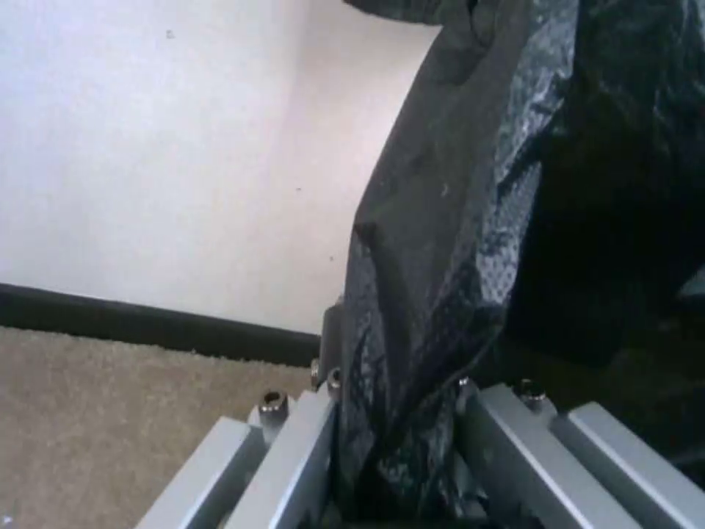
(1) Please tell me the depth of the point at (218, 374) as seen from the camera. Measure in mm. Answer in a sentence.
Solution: The point at (218, 374) sits 494 mm from the camera.
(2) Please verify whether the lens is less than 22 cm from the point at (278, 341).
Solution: no
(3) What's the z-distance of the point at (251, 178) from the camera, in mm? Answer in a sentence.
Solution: Along the camera's viewing axis, the point at (251, 178) is 393 mm out.
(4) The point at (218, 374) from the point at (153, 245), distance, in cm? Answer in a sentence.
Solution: The vector from the point at (218, 374) to the point at (153, 245) has a length of 15.6 cm.
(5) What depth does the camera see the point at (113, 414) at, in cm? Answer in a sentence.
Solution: From the lens, the point at (113, 414) is about 42.3 cm away.
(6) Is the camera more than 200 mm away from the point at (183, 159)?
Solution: yes
